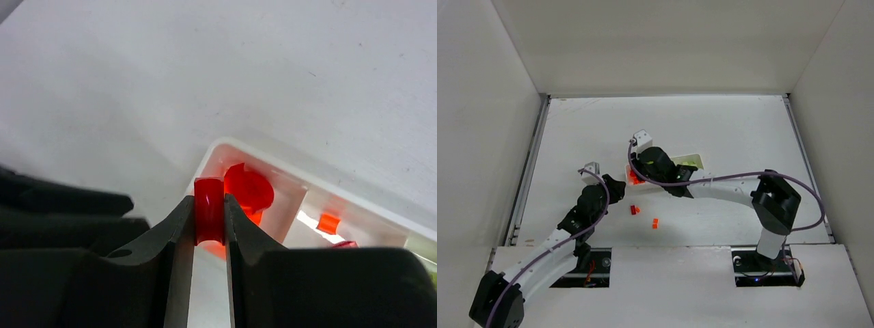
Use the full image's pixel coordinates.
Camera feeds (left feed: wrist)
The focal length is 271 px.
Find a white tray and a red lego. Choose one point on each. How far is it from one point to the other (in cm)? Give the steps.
White tray: pixel (236, 147), depth ≈ 22.6 cm
Red lego: pixel (209, 220), depth ≈ 13.3 cm
Gap in the image plane ≈ 4.6 cm
Depth gap = 22.6 - 13.3 = 9.3 cm
Total distance = sqrt(gap in the image plane^2 + depth gap^2) = sqrt(4.6^2 + 9.3^2) = 10.4 cm
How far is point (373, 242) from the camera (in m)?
0.250
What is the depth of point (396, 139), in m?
0.273
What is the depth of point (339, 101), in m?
0.289
